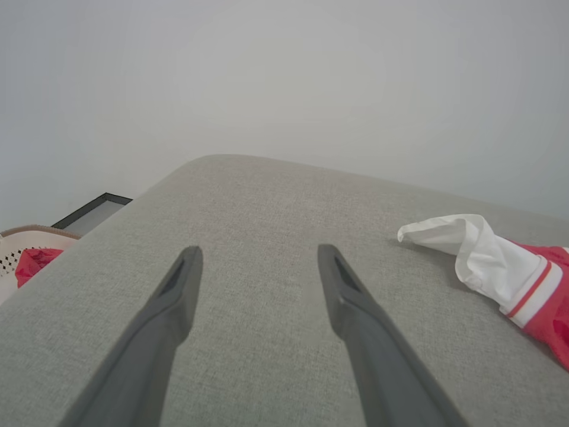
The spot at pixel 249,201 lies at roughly 0.364 m from the camera.
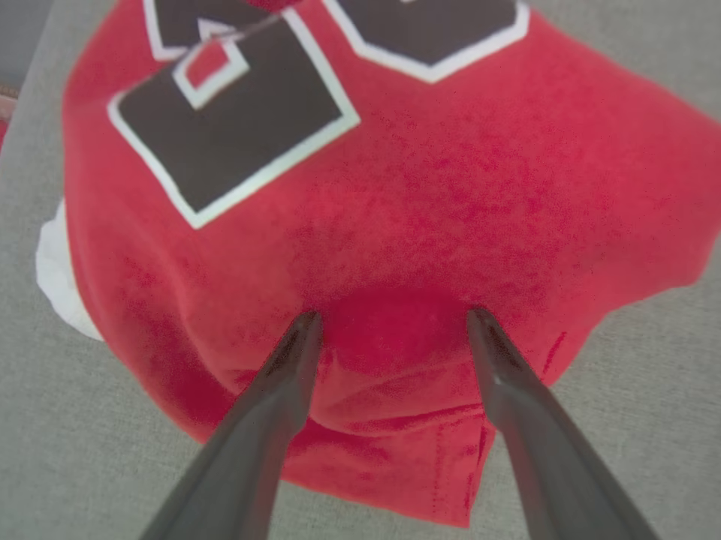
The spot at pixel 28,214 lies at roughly 0.188 m from the camera.
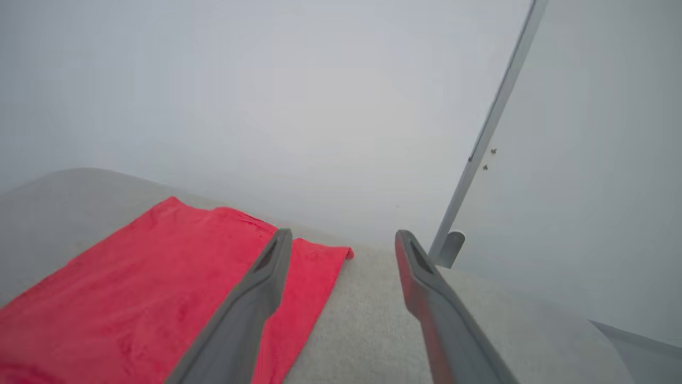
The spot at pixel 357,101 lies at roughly 0.525 m from the camera.
